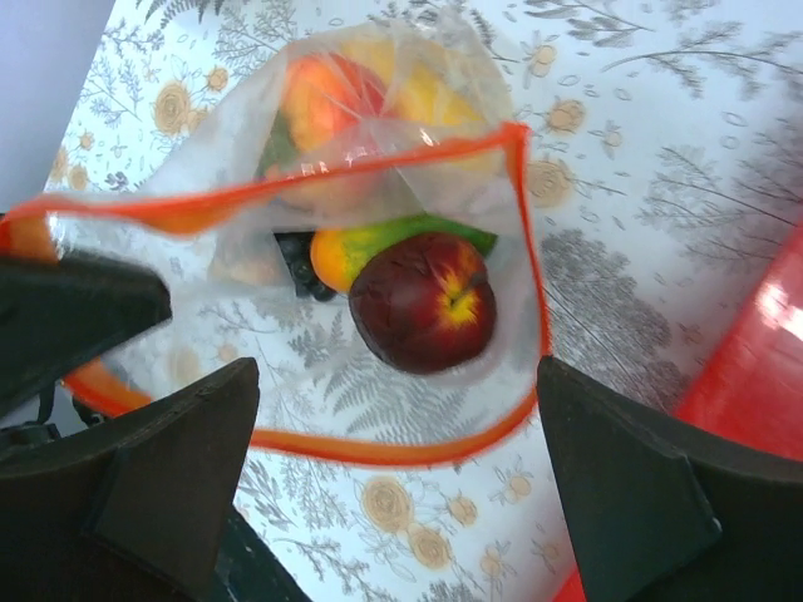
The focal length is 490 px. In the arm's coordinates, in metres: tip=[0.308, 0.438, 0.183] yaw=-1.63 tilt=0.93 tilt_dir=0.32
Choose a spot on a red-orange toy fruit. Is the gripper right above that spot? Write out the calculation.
Red-orange toy fruit: pixel (422, 301)
Where the gripper would land: (476, 345)
Error right in the picture ≈ -0.018 m
Error up in the picture ≈ 0.019 m
Picture right, in the arm's axes = (cos(yaw), sin(yaw)) = (cos(-1.63), sin(-1.63)) = (-0.059, -0.998)
Picture up, in the arm's axes = (-sin(yaw), cos(yaw)) = (0.998, -0.059)
Move = error right * picture right + error up * picture up = -0.018 * (-0.059, -0.998) + 0.019 * (0.998, -0.059) = (0.020, 0.017) m
New position = tip + move = (0.308, 0.438) + (0.020, 0.017) = (0.328, 0.455) m
Length of the move = sqrt(0.020^2 + 0.017^2) = 0.026 m
Lined up (within 0.02 m)? 0.026 >= 0.02, so no
